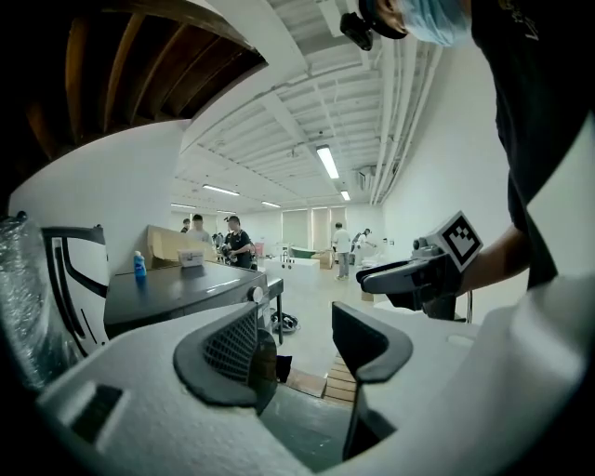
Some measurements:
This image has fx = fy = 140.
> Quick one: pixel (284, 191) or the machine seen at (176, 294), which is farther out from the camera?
pixel (284, 191)
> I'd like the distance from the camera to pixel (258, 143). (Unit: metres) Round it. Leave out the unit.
2.2
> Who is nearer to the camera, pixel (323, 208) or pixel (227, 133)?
pixel (227, 133)
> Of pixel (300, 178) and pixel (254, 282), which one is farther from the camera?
pixel (300, 178)
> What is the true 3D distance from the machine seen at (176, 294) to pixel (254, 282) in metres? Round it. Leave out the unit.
0.3
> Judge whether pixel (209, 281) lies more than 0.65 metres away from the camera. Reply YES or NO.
NO
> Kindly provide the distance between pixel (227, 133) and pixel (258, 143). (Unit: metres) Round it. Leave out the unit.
0.6
